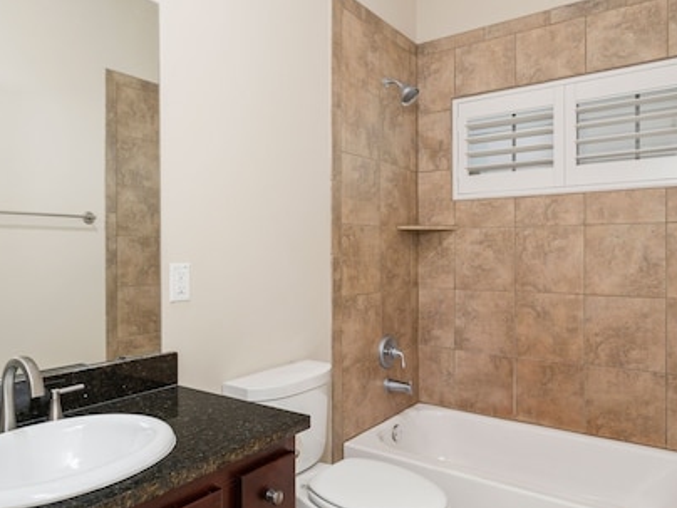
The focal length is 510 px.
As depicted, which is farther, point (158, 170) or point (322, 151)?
point (322, 151)

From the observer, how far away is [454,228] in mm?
2605

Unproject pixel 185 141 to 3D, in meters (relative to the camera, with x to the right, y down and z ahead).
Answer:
(-0.48, -0.35, 1.61)

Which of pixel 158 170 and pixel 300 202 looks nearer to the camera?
pixel 158 170

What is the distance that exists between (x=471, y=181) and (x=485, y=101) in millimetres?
416

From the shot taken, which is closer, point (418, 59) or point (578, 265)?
point (578, 265)

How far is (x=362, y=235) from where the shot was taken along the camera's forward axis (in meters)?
2.38

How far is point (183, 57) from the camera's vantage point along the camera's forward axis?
1608mm

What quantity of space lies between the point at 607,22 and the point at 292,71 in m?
1.44

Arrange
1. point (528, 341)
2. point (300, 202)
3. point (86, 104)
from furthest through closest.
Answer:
point (528, 341) > point (300, 202) > point (86, 104)

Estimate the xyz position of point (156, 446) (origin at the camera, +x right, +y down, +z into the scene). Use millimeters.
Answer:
(-343, 365, 989)

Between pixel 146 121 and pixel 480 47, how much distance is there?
1.82 m

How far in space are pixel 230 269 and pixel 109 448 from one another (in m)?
0.74

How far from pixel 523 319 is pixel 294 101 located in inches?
59.0

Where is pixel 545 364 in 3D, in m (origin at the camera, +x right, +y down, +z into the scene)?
(1.00, 0.53, 2.43)

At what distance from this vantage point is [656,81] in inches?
84.1

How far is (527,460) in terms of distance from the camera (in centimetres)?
240

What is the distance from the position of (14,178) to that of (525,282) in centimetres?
211

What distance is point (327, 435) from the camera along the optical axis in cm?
205

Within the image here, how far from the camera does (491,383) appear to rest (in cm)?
259

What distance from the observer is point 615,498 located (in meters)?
2.16

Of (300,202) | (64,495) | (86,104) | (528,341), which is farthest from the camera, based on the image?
(528,341)

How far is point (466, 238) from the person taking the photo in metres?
2.66
